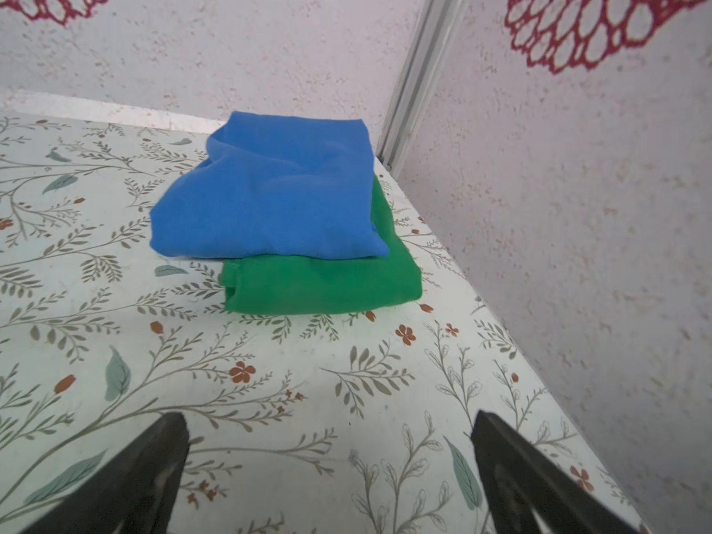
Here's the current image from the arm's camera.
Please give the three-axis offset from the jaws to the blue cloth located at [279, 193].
left: 32 mm, up: 35 mm, forward: 133 mm
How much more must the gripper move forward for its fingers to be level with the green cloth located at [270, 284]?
113 mm
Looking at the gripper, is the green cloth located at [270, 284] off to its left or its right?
left
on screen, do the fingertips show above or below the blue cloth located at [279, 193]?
below
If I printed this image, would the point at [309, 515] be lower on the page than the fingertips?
yes
